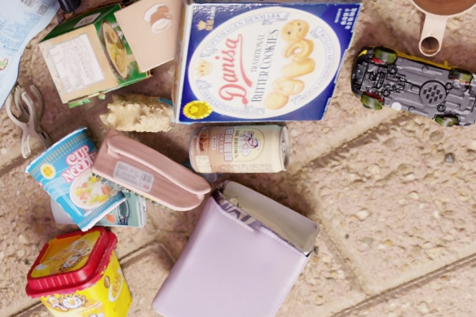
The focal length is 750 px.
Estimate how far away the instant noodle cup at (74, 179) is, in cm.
96.8
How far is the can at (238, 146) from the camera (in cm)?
92.3
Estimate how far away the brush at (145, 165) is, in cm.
92.8
